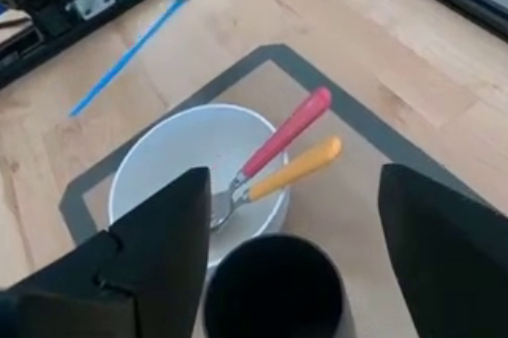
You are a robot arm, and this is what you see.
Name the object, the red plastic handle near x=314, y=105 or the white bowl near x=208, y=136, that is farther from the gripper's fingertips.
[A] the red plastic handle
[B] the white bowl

[B] the white bowl

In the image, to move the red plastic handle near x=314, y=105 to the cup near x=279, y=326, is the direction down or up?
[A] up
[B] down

[B] down

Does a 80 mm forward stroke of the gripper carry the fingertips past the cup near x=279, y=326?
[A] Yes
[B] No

[B] No

